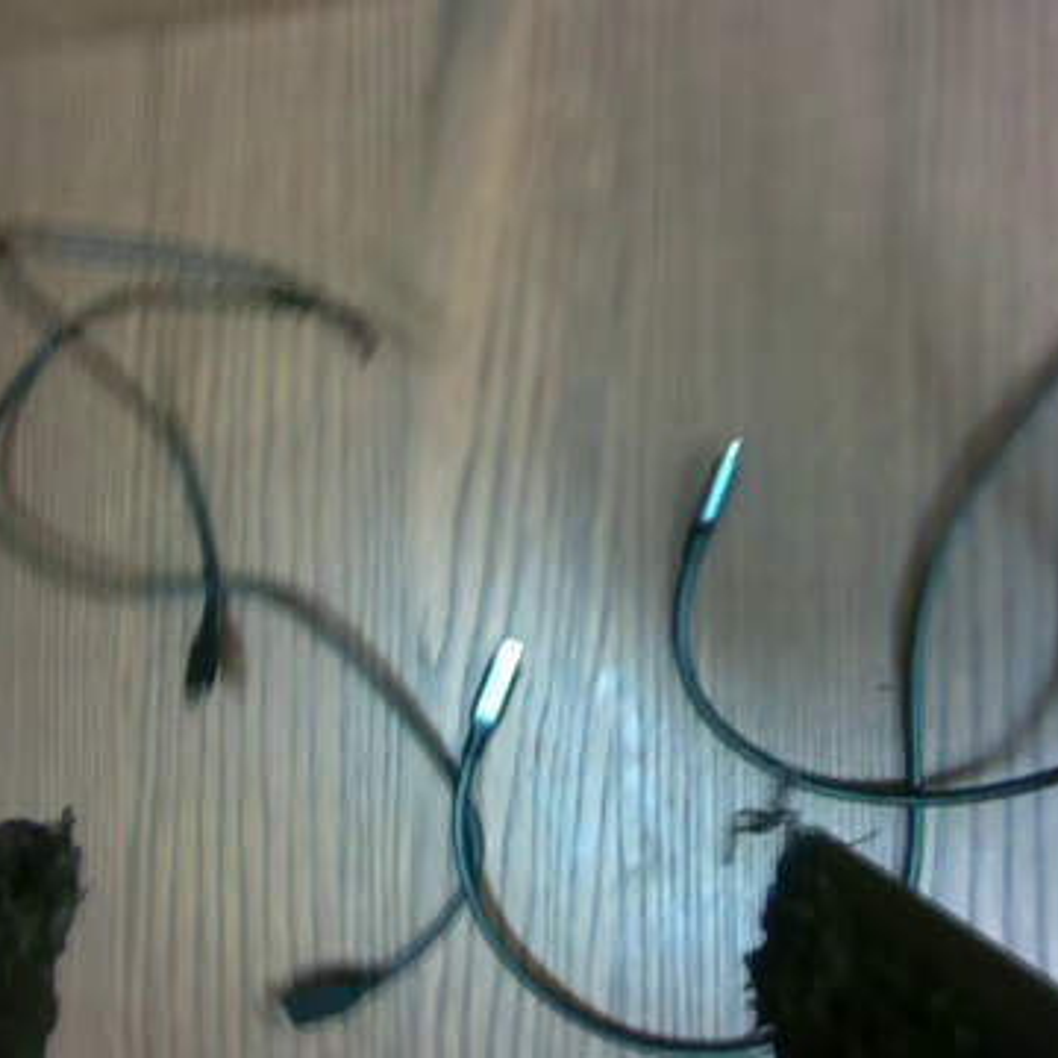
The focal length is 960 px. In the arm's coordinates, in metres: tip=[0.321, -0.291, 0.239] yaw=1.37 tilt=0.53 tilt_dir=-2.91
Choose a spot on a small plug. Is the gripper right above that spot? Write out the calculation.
Small plug: at (324, 994)
Going straight down, the gripper lands at: (598, 660)
Error right in the picture ≈ -0.100 m
Error up in the picture ≈ -0.126 m
Picture right, in the arm's axes = (cos(yaw), sin(yaw)) = (cos(1.37), sin(1.37)) = (0.199, 0.980)
Picture up, in the arm's axes = (-sin(yaw), cos(yaw)) = (-0.980, 0.199)
Move = error right × picture right + error up × picture up = -0.100 × (0.199, 0.980) + (-0.126) × (-0.980, 0.199) = (0.104, -0.123) m
Target = tip + move = (0.321, -0.291) + (0.104, -0.123) = (0.425, -0.414) m
Length of the move = √(0.104² + (-0.123)²) = 0.161 m
Lined up (within 0.02 m)? 0.161 ≥ 0.02, so no
